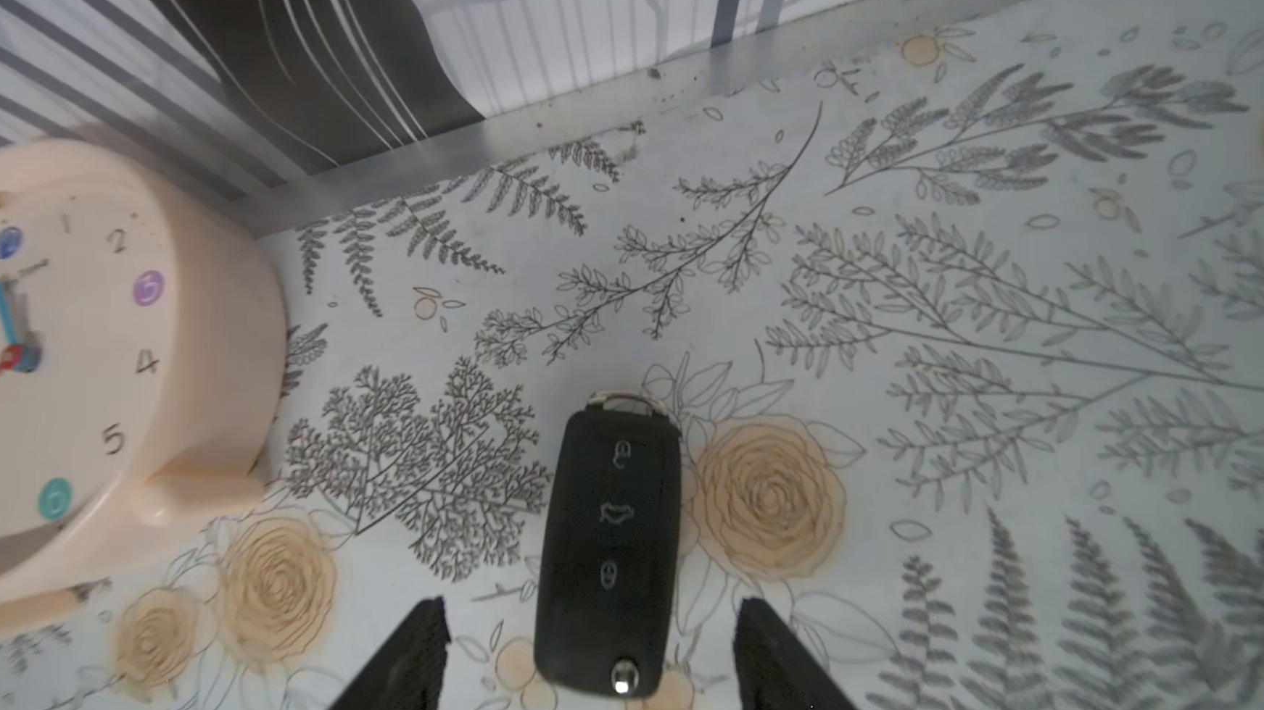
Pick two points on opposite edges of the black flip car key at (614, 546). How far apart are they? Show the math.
Actual size ≈ 3.4 cm
Edges: (543, 540), (677, 553)
Apparent size = √((677 − 543)² + (553 − 540)²) = 135 px
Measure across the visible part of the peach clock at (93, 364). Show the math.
Actual size ≈ 11.6 cm
Edges: (93, 145), (93, 580)
Apparent size = 580 − 145 = 435 px
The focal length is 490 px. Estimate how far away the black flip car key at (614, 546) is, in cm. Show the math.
Distance from the camera = focal length × actual size / apparent size = 490 × 3.4 / 135 = 12.3 cm
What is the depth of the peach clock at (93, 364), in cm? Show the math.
Distance from the camera = focal length × actual size / apparent size = 490 × 11.6 / 435 = 13.1 cm
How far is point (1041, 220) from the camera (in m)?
0.138
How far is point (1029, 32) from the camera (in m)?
0.151
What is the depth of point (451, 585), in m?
0.141
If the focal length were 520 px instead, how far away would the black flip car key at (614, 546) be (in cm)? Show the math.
Distance from the camera = focal length × actual size / apparent size = 520 × 3.4 / 135 = 13.1 cm
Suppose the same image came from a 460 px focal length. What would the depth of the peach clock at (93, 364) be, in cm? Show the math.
Distance from the camera = focal length × actual size / apparent size = 460 × 11.6 / 435 = 12.3 cm
